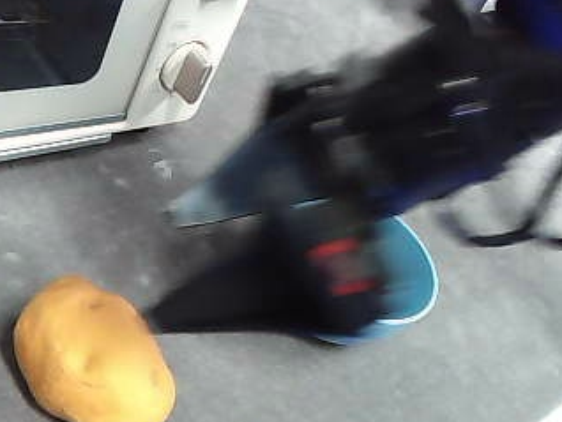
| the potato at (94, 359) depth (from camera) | 37.6cm |
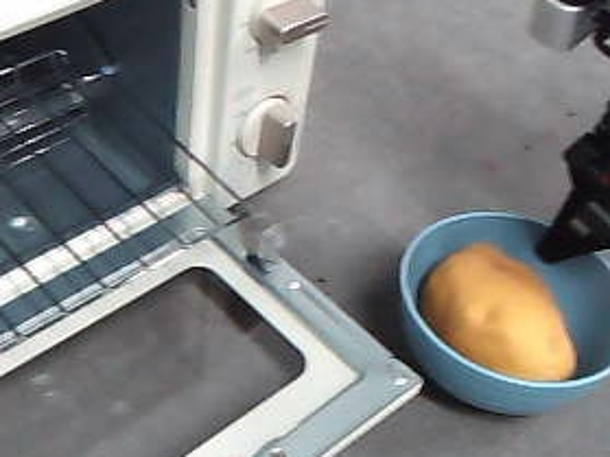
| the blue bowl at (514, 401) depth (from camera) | 49.5cm |
